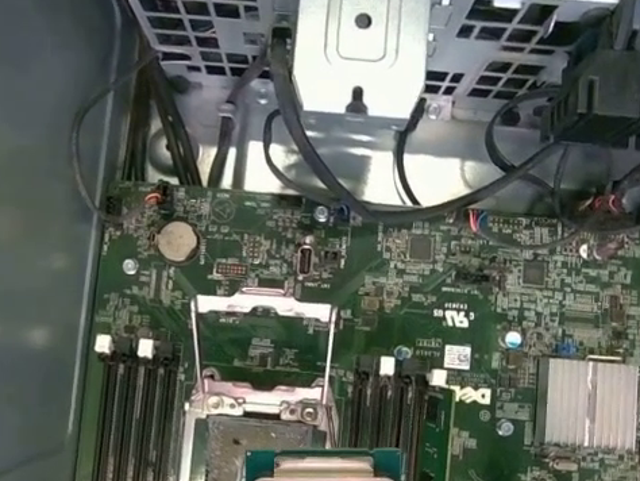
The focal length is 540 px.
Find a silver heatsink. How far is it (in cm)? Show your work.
Location: (588, 397)
Opposite edges: (537, 401), (638, 407)
Size in pixels = sqrt((638 - 537)^2 + (407 - 401)^2) = 101 px
True size: about 4.7 cm
Depth = focal length * true size / size in pixels = 540 * 4.7 / 101 = 25.1 cm
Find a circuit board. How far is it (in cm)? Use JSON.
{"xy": [425, 292], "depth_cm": 27.0}
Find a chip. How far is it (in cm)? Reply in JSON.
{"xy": [420, 242], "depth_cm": 27.2}
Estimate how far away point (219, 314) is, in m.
0.262
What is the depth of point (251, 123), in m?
0.292
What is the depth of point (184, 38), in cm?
25.2
